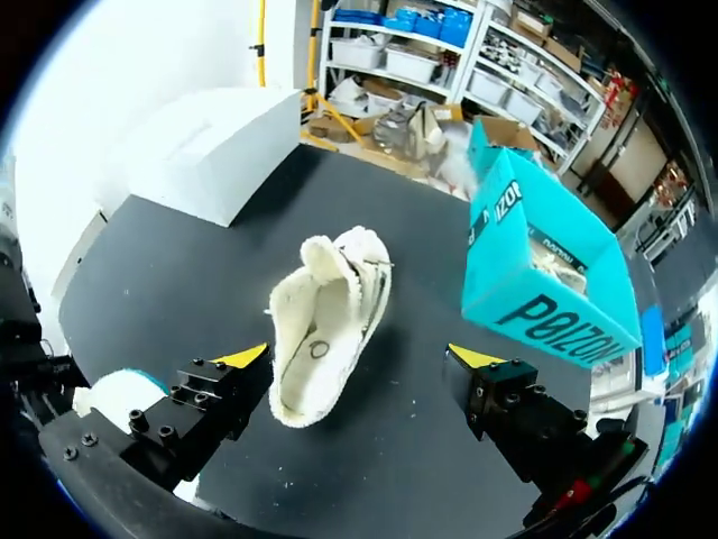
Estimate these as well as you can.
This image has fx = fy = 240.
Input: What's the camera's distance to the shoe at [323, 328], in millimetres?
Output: From where the picture was taken, the shoe at [323, 328] is about 271mm away.
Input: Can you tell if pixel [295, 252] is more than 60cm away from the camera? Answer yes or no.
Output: no
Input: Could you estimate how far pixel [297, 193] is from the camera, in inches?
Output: Pixel [297, 193] is at a depth of 16.2in.
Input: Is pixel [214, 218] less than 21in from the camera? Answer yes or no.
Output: yes
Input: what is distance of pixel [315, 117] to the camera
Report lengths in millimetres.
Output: The camera sees pixel [315, 117] at a depth of 1882mm.
